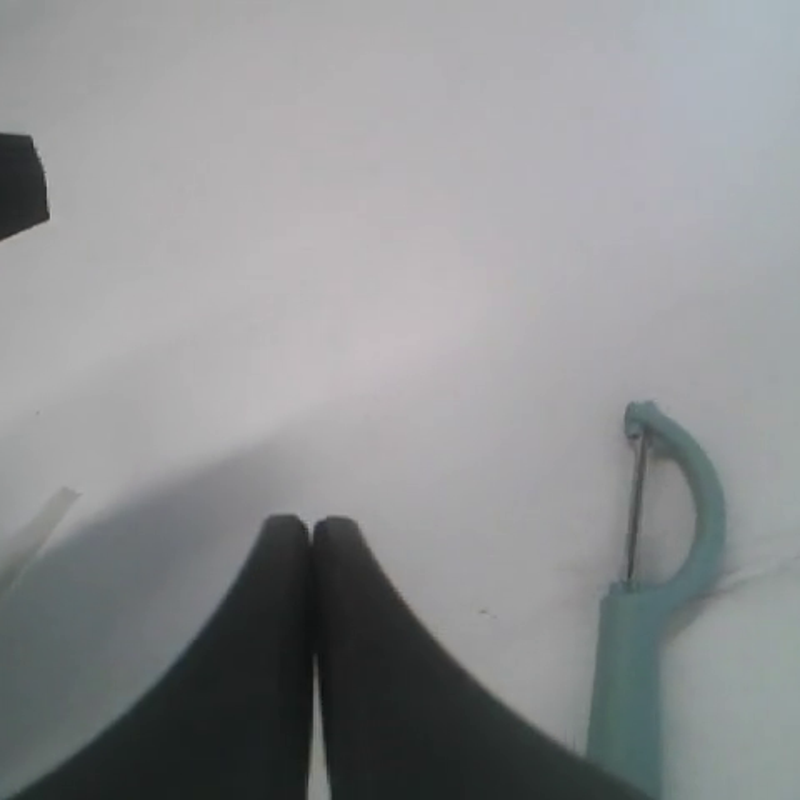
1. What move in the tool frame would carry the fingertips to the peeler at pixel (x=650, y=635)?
11.1 cm to the right; 9.7 cm down; 11.4 cm forward
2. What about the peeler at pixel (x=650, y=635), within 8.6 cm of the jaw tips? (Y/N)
N
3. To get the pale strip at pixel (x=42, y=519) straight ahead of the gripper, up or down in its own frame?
down
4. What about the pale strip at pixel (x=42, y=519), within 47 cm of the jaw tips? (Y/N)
Y
